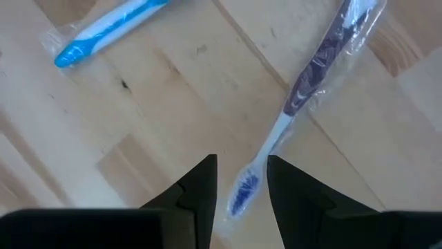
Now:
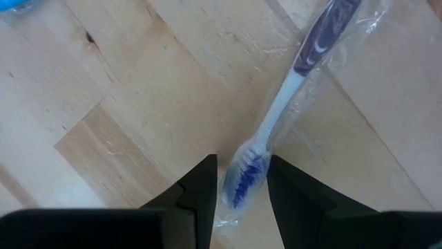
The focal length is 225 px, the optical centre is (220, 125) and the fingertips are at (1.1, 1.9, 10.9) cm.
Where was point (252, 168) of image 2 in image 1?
[249, 185]
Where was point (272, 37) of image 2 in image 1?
[264, 86]
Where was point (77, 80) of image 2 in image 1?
[113, 115]
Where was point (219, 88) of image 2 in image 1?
[223, 123]
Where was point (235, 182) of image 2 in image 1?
[234, 195]
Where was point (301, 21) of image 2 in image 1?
[286, 77]
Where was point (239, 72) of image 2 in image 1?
[238, 111]
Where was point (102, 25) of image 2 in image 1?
[134, 75]
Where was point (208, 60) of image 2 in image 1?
[214, 101]
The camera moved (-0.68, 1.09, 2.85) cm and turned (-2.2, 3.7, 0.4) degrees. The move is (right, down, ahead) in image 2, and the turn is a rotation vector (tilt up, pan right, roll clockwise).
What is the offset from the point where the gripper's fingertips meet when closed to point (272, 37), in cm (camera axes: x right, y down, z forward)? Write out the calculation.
In image 1: (264, 86)
Lens distortion: small
With the camera's turn undone = (264, 86) rotated by (2.2, -3.7, -0.4) degrees = (249, 77)
Disparity in y = 77 - 37 = 40 px
Pixels from centre = 77 - 125 = -48 px
Depth = (focal length · move down - pixels from centre · move ahead) / disparity = (225 · 1.09 - (-48) · 2.85) / 40 = (245.25 - (-136.8)) / 40 = 382.05 / 40 = 9.6 cm
Right of the camera = (x - centre x) · depth / focal length = (272 - 220) · 9.6 / 225 = 2.2 cm
Down from the camera = (y - centre y) · depth / focal length = (37 - 125) · 9.6 / 225 = -3.8 cm
Offset = (right, down, depth) - fingertips = (2.2, -3.8, 9.6) - (1.1, 1.9, 10.9) = (1.1, -5.7, -1.3) cm
Between the fingers? no
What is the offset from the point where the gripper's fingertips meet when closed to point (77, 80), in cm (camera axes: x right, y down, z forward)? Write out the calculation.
In image 1: (113, 115)
Lens distortion: small
With the camera's turn undone = (113, 115) rotated by (2.2, -3.7, -0.4) degrees = (94, 107)
Disparity in y = 107 - 80 = 27 px
Pixels from centre = 107 - 125 = -18 px
Depth = (focal length · move down - pixels from centre · move ahead) / disparity = (225 · 1.09 - (-18) · 2.85) / 27 = (245.25 - (-51.3)) / 27 = 296.55 / 27 = 11.0 cm
Right of the camera = (x - centre x) · depth / focal length = (77 - 220) · 11.0 / 225 = -7.0 cm
Down from the camera = (y - centre y) · depth / focal length = (80 - 125) · 11.0 / 225 = -2.2 cm
Offset = (right, down, depth) - fingertips = (-7.0, -2.2, 11.0) - (1.1, 1.9, 10.9) = (-8.1, -4.1, 0.1) cm
Between the fingers? no
